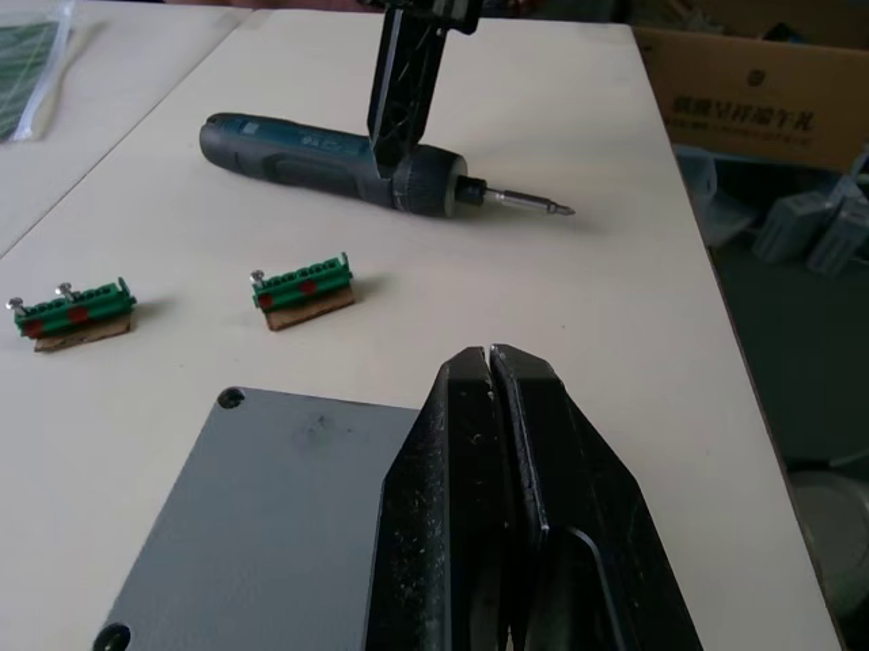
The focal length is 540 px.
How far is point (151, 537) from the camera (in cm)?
13.5
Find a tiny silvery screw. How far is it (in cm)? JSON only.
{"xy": [14, 304], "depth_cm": 23.4}
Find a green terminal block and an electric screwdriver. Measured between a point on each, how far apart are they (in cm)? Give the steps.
Green terminal block: at (76, 311), depth ≈ 24.7 cm
Electric screwdriver: at (273, 149), depth ≈ 31.6 cm
Difference in the image plane ≈ 12.1 cm
Depth difference = 31.6 − 24.7 = 6.9 cm
Total distance = √(difference in the image plane² + depth difference²) = √(12.1² + 6.9²) = 13.9 cm
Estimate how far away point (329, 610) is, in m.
0.123
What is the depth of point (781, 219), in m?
1.237
